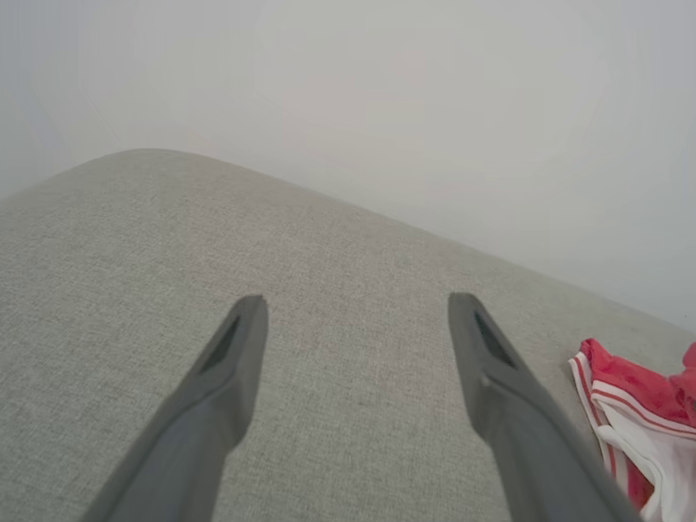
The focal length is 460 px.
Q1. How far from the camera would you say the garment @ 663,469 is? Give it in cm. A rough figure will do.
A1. about 25 centimetres

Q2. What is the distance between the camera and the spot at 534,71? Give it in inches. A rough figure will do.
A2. about 23 inches

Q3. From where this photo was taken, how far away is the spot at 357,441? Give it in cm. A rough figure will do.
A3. about 25 centimetres

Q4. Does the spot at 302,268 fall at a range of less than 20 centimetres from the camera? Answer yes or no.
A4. no

